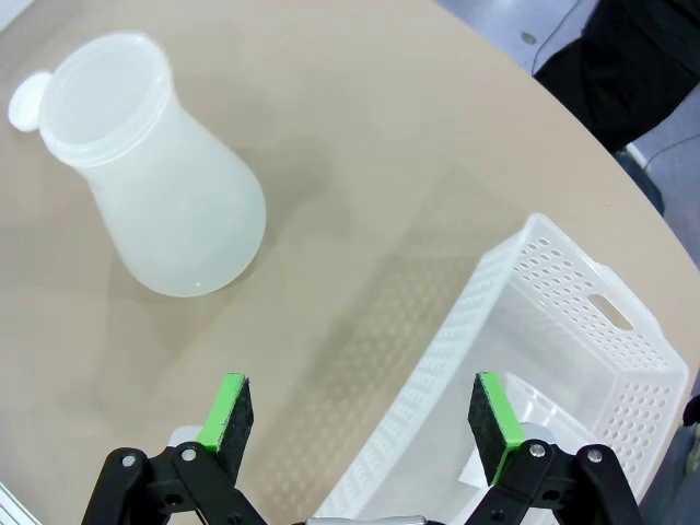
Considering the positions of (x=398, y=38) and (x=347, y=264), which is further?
(x=398, y=38)

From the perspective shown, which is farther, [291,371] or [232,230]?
[291,371]

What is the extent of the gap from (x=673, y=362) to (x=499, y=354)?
159 millimetres

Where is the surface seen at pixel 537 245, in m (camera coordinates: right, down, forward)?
(0.123, -0.015, 0.242)

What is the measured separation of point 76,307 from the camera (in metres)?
0.238

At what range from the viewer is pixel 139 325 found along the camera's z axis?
24.5cm

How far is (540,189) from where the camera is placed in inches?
12.41

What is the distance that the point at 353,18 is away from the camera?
12.06 inches

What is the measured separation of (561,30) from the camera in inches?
61.46

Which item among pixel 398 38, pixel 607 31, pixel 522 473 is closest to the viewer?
pixel 522 473

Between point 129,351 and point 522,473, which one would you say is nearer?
point 522,473

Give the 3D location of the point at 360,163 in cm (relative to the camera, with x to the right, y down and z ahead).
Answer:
(0.7, -7.7, 28.8)

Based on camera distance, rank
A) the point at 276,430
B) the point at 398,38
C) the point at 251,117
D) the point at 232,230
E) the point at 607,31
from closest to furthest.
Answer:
the point at 232,230 < the point at 276,430 < the point at 251,117 < the point at 398,38 < the point at 607,31

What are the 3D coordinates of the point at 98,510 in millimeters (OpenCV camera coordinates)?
(-60, 58, 68)

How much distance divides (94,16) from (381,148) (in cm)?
30.6

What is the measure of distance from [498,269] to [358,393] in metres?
0.125

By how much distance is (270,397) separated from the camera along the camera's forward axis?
0.255m

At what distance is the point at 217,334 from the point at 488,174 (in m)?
0.242

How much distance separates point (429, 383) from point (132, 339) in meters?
0.198

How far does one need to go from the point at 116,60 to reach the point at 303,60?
8.59 inches

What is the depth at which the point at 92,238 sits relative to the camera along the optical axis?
9.68 inches

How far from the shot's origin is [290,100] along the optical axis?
285 mm

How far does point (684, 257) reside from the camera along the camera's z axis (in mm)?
349
